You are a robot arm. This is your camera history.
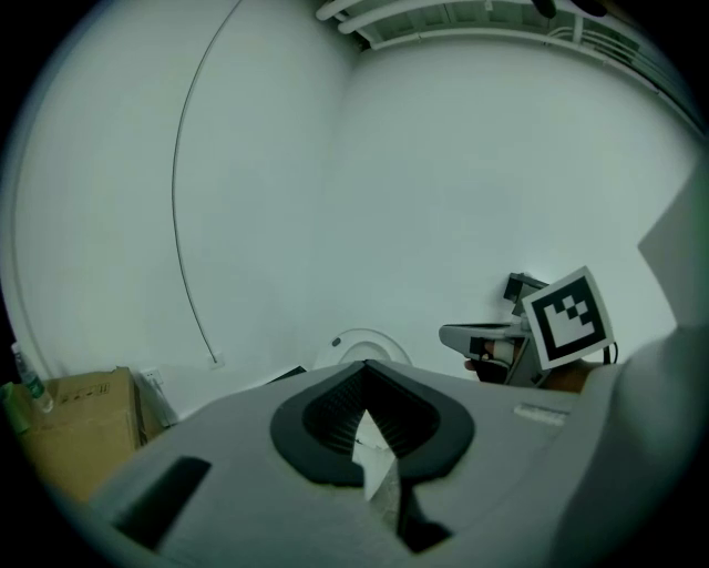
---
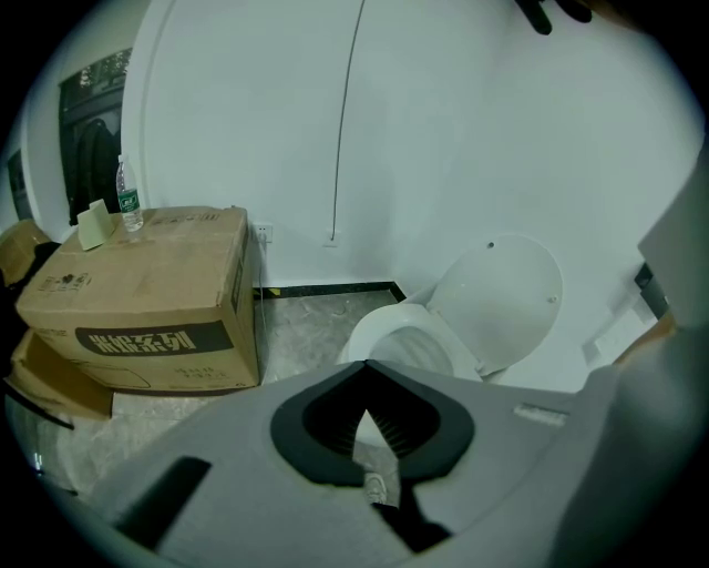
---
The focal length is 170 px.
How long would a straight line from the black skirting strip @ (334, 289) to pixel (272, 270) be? 39.8 cm
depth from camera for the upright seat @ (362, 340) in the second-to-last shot 51.3 cm
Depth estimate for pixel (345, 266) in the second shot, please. 100.2 cm
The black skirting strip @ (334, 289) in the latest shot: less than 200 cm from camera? yes
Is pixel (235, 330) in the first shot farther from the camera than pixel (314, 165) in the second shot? yes
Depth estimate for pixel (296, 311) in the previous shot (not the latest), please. 104.5 cm
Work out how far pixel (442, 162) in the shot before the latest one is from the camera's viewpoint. 57.3 cm
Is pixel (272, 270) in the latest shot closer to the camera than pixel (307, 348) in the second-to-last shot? yes
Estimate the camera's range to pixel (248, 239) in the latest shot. 55.9 cm
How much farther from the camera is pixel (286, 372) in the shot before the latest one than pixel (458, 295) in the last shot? 56.1 cm
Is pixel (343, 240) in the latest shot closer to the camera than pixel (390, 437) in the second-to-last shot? no
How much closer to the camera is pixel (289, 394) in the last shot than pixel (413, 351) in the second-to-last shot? 66.0 cm
